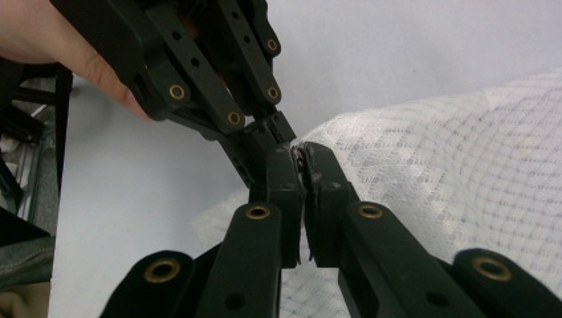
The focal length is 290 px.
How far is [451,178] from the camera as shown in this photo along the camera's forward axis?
141 millimetres

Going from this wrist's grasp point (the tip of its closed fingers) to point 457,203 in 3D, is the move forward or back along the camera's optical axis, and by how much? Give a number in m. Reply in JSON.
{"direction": "forward", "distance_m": 0.022}

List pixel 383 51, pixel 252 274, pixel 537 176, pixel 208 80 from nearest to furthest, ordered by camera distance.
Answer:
1. pixel 252 274
2. pixel 208 80
3. pixel 537 176
4. pixel 383 51

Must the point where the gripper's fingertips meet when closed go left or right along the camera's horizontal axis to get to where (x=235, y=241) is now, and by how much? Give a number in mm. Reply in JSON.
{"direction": "left", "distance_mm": 18}

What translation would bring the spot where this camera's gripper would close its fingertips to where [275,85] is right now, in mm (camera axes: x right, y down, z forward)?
(-11, -39, 17)

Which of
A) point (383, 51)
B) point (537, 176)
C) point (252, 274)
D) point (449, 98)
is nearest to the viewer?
point (252, 274)

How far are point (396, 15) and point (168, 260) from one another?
228mm

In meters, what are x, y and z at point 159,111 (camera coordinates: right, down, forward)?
(-0.043, -0.017, 0.103)

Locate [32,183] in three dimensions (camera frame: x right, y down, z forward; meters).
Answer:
(-0.812, 0.081, 0.936)

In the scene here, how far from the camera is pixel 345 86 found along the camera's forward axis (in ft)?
0.627

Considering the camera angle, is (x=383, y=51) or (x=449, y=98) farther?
(x=383, y=51)

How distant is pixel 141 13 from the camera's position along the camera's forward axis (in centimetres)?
9.3

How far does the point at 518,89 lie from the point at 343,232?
0.163m

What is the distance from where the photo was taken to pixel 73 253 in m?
0.175

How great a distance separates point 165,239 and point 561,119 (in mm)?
225

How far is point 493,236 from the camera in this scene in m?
0.132

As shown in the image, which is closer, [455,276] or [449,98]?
[455,276]

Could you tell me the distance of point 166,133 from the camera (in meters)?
0.203

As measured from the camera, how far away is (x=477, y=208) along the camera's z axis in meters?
0.138

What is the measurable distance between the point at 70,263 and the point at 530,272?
0.789 feet

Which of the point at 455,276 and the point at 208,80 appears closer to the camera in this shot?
the point at 455,276

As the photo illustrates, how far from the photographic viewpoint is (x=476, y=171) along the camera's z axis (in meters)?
0.147

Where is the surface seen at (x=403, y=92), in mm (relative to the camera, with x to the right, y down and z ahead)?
(78, -42, 181)

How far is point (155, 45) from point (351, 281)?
0.092 meters

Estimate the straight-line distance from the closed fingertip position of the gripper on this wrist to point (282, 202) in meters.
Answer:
0.037

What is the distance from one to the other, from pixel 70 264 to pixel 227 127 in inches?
5.70

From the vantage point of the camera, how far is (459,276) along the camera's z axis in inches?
2.17
